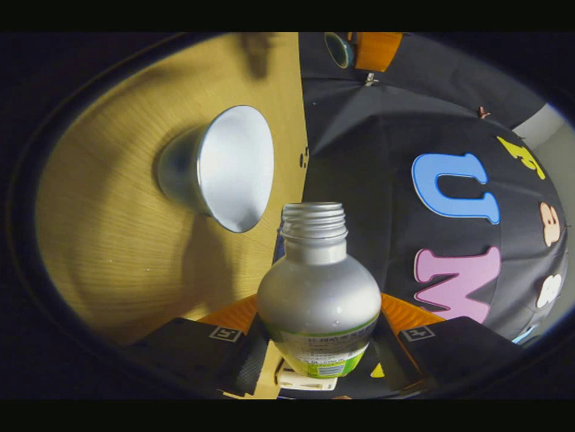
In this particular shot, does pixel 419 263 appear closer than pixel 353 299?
No

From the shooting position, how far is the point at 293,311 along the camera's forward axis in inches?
3.16

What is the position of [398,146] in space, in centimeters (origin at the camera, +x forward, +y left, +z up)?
(58.9, -38.2, 29.6)

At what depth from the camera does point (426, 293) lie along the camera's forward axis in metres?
0.38

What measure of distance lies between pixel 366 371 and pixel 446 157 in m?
0.82

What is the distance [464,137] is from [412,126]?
228 millimetres

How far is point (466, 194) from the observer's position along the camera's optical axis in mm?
481

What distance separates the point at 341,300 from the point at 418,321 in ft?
0.16

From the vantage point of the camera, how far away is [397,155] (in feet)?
1.94

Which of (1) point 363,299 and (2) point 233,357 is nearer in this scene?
(2) point 233,357

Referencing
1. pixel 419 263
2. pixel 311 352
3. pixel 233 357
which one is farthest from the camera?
pixel 419 263

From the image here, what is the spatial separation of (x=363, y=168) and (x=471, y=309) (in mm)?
610

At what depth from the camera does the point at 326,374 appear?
8.8 cm

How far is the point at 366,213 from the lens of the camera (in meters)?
0.59

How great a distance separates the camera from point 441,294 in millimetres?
354

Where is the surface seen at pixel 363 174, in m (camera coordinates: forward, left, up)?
(0.616, -0.252, 0.163)

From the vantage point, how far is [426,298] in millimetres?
373

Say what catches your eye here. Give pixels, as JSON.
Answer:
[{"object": "water bottle", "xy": [318, 294]}]
